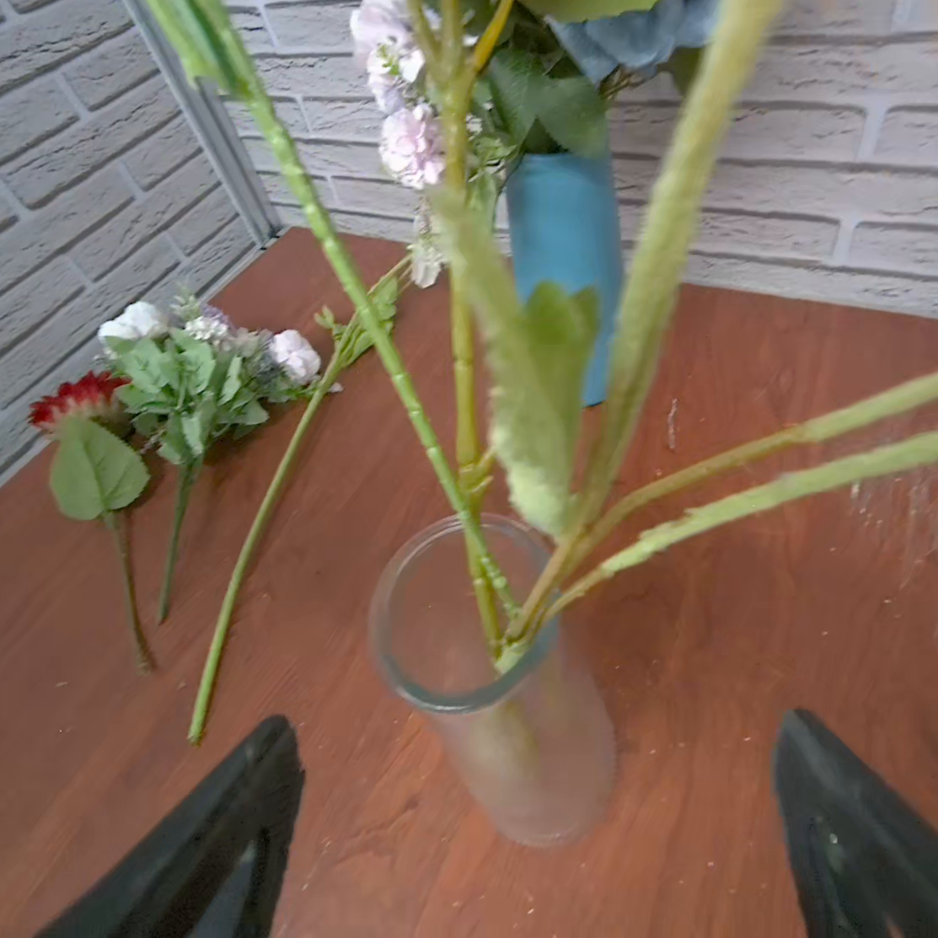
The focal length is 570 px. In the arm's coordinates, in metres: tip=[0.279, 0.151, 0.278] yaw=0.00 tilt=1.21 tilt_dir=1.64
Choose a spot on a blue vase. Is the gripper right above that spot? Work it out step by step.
Blue vase: at (559, 188)
Spot straight below the gripper: (620, 894)
Gap right in the picture ≈ 0.007 m, ignoring height (the point only appears left of the landing spot because of the viewpoint)
Gap up in the picture ≈ 0.326 m
Picture right, in the arm's axes = (cos(yaw), sin(yaw)) = (cos(0.00), sin(0.00)) = (1.000, 0.000)
Picture up, in the arm's axes = (-sin(yaw), cos(yaw)) = (0.000, 1.000)
Move = gap right × picture right + gap up × picture up = 0.007 × (1.000, 0.000) + 0.326 × (0.000, 1.000) = (0.007, 0.326) m
New position = tip + move = (0.279, 0.151) + (0.007, 0.326) = (0.286, 0.477) m
Length of the move = √(0.007² + 0.326²) = 0.326 m
Lined up (within 0.02 m)? 0.326 ≥ 0.02, so no
